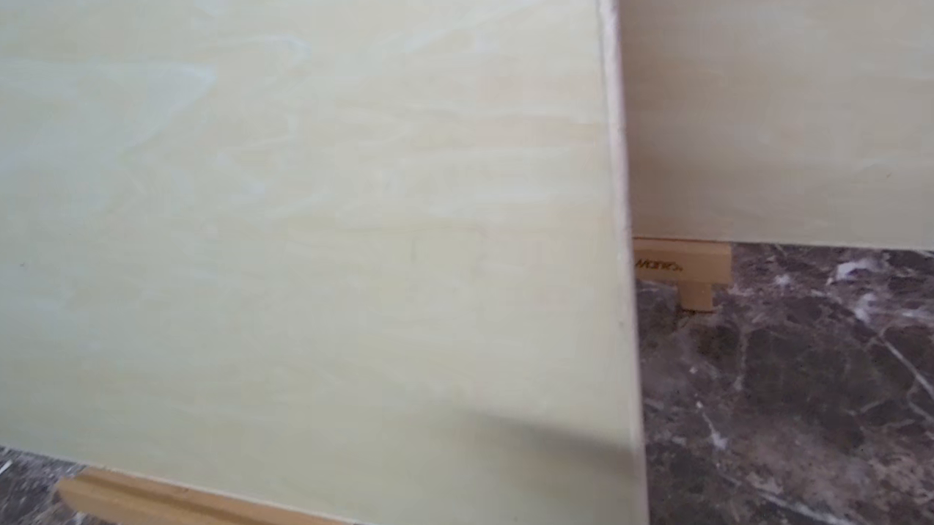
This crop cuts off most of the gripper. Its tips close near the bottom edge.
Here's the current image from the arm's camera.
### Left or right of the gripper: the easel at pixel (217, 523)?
Confirmed: left.

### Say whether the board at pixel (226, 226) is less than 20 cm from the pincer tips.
yes

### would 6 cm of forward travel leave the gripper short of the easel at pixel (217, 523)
yes

